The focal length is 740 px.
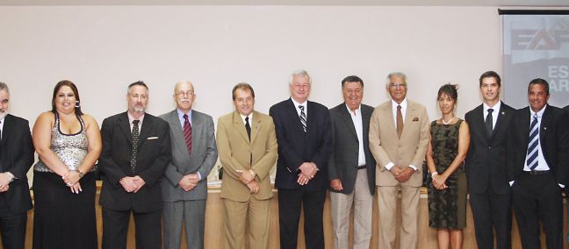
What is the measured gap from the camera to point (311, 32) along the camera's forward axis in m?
7.99

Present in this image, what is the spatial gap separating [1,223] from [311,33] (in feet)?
12.6

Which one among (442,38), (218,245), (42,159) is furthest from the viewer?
(442,38)

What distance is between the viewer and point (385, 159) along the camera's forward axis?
6070mm

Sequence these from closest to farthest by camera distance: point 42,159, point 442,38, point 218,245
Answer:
point 42,159 → point 218,245 → point 442,38

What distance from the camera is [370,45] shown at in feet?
26.3

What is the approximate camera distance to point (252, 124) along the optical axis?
5923 mm

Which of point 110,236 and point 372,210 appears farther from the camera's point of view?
point 372,210

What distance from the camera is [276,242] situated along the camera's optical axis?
669 centimetres

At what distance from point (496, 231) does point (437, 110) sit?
2.32m

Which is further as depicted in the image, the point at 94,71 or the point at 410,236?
the point at 94,71

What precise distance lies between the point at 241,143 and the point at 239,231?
72 centimetres

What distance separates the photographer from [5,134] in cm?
539

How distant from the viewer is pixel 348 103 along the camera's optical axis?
20.8 feet

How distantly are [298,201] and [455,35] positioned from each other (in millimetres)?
3099

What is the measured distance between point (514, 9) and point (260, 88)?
291 cm

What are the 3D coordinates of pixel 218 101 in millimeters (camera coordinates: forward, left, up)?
(7922, 699, 245)

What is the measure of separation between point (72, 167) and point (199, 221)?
113 cm

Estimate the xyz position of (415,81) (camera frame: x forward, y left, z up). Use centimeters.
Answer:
(801, -143, 46)

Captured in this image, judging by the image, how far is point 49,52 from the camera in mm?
7866

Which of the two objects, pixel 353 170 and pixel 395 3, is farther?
pixel 395 3

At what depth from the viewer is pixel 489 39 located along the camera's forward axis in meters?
8.05

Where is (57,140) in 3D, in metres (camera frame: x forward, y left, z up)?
(5.33, 1.60, -0.12)
